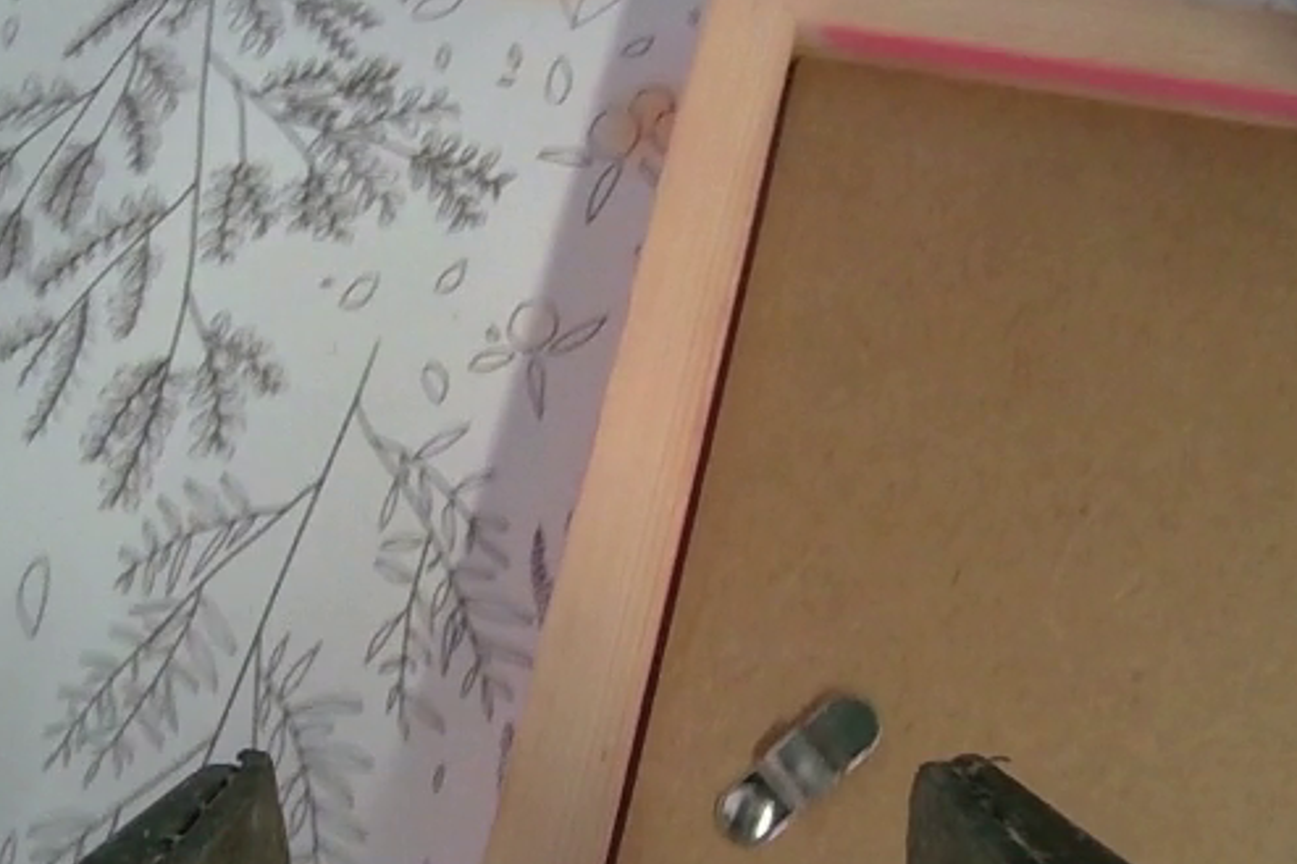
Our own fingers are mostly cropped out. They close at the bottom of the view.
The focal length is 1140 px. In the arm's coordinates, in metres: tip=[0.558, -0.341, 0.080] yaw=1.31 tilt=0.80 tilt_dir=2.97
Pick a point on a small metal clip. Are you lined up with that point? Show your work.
Small metal clip: pixel (823, 744)
Where the gripper would land if it went straight down: (629, 827)
Offset right in the image ~ 0.024 m
Offset up in the image ~ 0.011 m
Image right, in the arm's axes = (cos(yaw), sin(yaw)) = (cos(1.31), sin(1.31)) = (0.258, 0.966)
Image up, in the arm's axes = (-sin(yaw), cos(yaw)) = (-0.966, 0.258)
Move = offset right * image right + offset up * image up = 0.024 * (0.258, 0.966) + 0.011 * (-0.966, 0.258) = (-0.004, 0.026) m
Goal = tip + move = (0.558, -0.341) + (-0.004, 0.026) = (0.554, -0.315) m
Distance to move = sqrt((-0.004)**2 + 0.026**2) = 0.026 m
Lined up (within 0.02 m)? 0.026 >= 0.02, so no
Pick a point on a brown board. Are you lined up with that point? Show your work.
Brown board: pixel (1188, 492)
Where the gripper would land if it went straight down: (629, 827)
Offset right in the image ~ 0.074 m
Offset up in the image ~ 0.041 m
Image right, in the arm's axes = (cos(yaw), sin(yaw)) = (cos(1.31), sin(1.31)) = (0.258, 0.966)
Image up, in the arm's axes = (-sin(yaw), cos(yaw)) = (-0.966, 0.258)
Move = offset right * image right + offset up * image up = 0.074 * (0.258, 0.966) + 0.041 * (-0.966, 0.258) = (-0.021, 0.082) m
Goal = tip + move = (0.558, -0.341) + (-0.021, 0.082) = (0.537, -0.259) m
Distance to move = sqrt((-0.021)**2 + 0.082**2) = 0.085 m
Lined up (within 0.02 m)? 0.085 >= 0.02, so no
